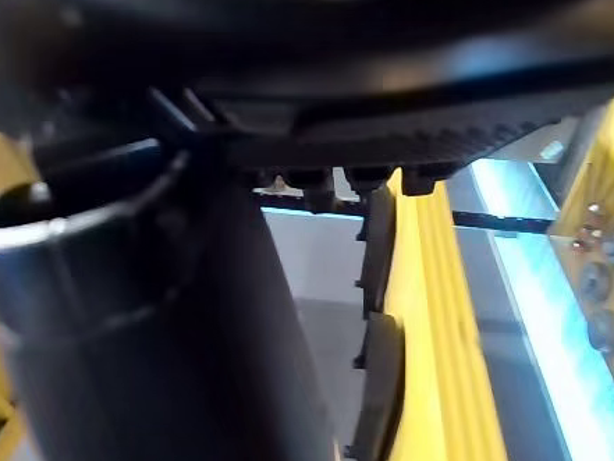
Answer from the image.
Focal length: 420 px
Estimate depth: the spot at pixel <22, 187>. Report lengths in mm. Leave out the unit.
56

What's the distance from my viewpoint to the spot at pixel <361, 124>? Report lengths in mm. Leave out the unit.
59

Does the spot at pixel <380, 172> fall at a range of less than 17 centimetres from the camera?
Yes

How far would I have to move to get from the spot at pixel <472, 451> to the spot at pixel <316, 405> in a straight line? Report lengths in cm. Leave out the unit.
26.4

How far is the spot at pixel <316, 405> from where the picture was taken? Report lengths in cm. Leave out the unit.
6.4

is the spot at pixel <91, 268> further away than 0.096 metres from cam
No

